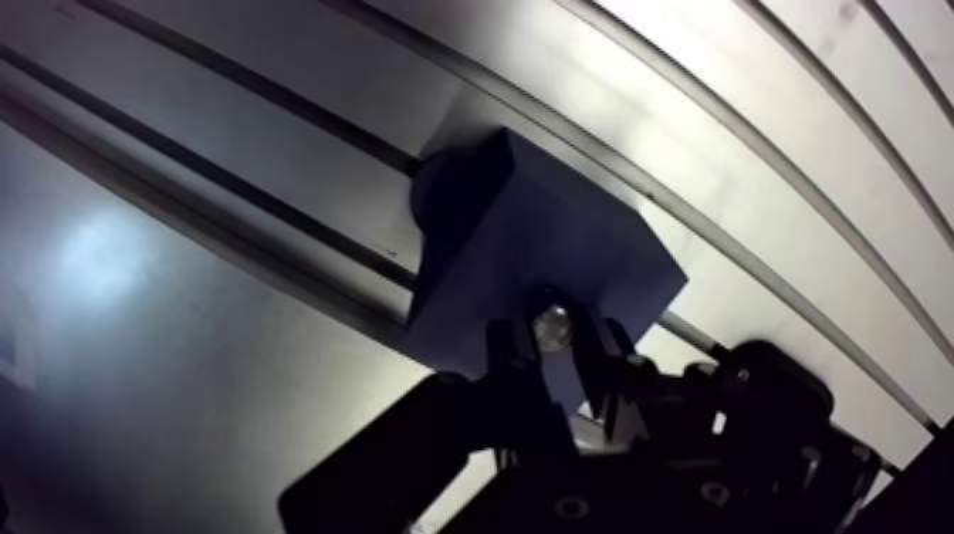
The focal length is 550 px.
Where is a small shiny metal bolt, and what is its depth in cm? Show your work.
Position in the image: (551, 323)
Edge pixels: (546, 310), (559, 349)
Size in the image = sqrt((559 - 546)**2 + (349 - 310)**2) = 41 px
Physical size ~ 1.4 cm
Depth = focal length * physical size / size in the image = 550 * 1.4 / 41 = 18.8 cm
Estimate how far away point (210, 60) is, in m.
0.221
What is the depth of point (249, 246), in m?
0.257
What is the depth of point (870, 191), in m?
0.228
